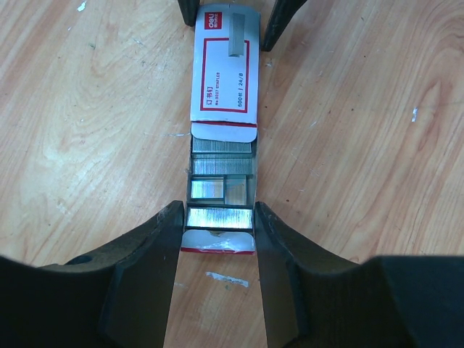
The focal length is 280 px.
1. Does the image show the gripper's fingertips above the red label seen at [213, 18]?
no
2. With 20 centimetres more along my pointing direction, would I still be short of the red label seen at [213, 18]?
no
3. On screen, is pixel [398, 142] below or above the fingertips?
above
